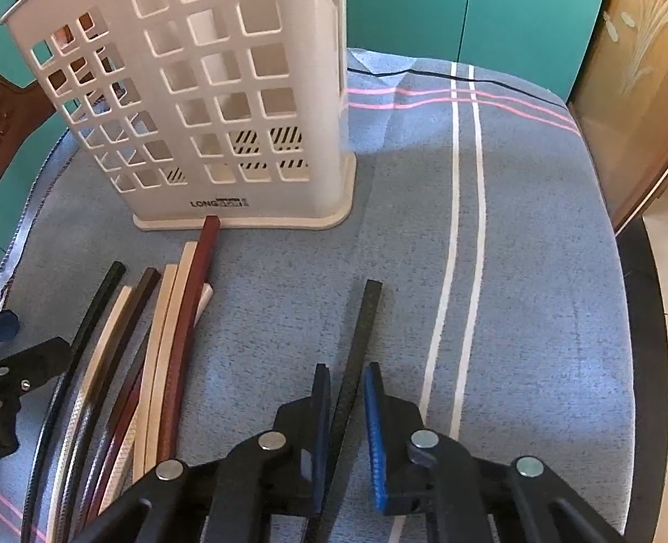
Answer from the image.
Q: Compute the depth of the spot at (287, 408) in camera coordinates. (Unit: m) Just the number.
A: 0.09
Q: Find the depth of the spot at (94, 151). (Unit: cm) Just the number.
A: 13
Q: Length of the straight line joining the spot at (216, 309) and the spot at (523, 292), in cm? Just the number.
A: 14
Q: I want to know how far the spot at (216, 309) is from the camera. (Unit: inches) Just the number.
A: 6
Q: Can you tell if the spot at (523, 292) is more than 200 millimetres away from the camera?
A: Nope.
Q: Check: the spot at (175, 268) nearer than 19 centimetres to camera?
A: Yep.
